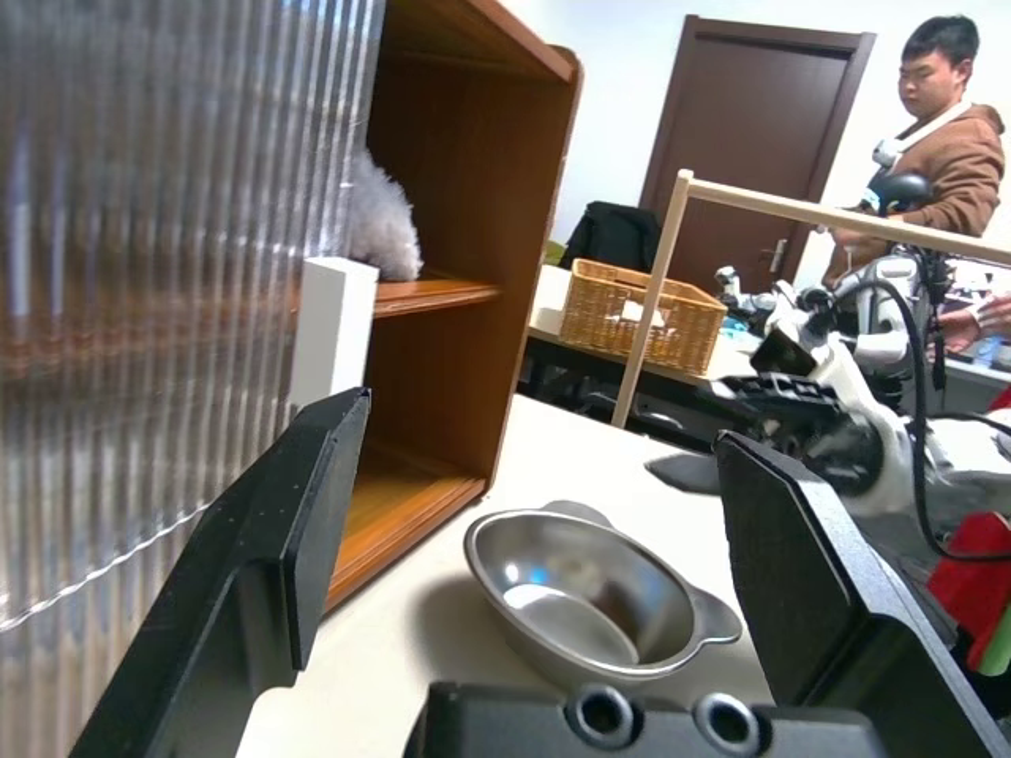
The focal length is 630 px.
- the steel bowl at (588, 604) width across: 13.9 cm.
